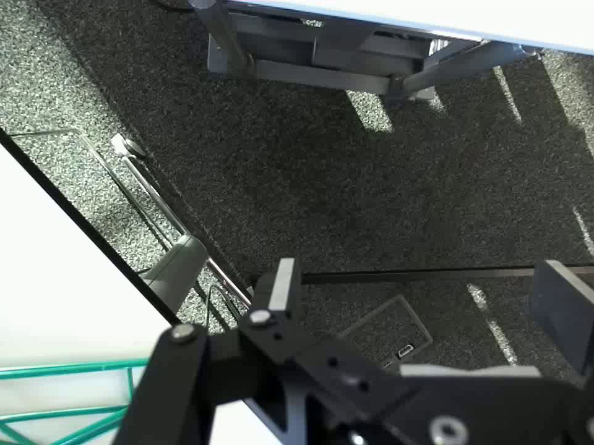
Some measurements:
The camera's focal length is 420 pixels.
Subtracting the depth of point (497, 50) from that of point (197, 248) gives 18.9 inches.
Measured from the camera, point (520, 185) is 51.1 inches away.
From point (520, 185) to point (497, 50) it is 31.7 inches.
